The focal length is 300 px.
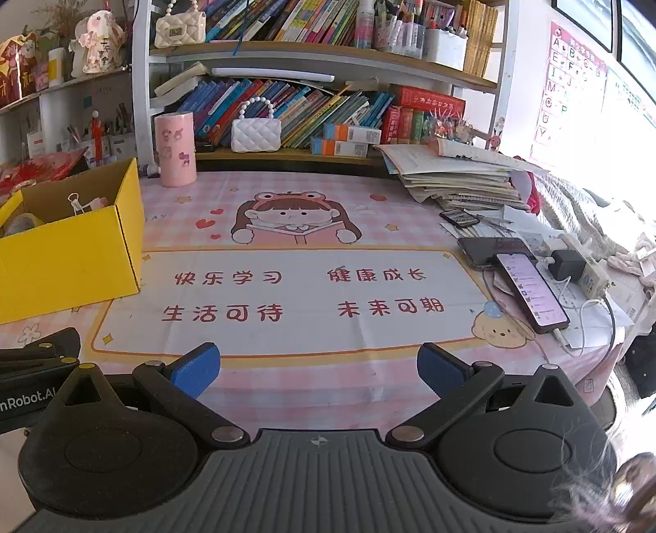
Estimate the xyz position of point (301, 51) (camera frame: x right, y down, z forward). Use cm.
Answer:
(-4.0, -56.8, 63.8)

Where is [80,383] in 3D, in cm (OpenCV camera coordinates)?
(-6.8, 3.2, 6.4)

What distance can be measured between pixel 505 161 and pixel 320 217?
44.7 cm

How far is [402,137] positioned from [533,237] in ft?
1.591

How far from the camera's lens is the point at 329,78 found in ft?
2.218

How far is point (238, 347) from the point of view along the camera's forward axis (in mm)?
289

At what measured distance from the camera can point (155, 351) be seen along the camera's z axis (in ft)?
0.884

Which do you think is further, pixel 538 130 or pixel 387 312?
pixel 538 130

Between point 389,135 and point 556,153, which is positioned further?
point 556,153

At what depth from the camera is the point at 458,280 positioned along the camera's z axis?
0.413m

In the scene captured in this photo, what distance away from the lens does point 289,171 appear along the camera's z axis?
766 millimetres

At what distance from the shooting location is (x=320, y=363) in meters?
0.284

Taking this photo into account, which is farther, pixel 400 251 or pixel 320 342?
pixel 400 251

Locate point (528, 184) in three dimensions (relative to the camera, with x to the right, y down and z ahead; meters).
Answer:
(0.487, -0.201, 0.561)

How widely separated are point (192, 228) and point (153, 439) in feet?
1.526

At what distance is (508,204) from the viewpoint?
0.601m

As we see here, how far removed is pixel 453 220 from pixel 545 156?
95.8 cm

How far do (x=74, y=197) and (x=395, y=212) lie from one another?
59.9 cm

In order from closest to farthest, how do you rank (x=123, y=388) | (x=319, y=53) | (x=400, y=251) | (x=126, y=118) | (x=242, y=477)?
(x=242, y=477) < (x=123, y=388) < (x=400, y=251) < (x=319, y=53) < (x=126, y=118)

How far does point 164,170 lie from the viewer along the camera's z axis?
0.592 metres

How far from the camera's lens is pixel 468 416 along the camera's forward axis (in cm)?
6.3

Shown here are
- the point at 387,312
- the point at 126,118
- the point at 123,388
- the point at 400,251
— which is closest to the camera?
the point at 123,388

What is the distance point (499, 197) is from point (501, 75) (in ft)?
1.220
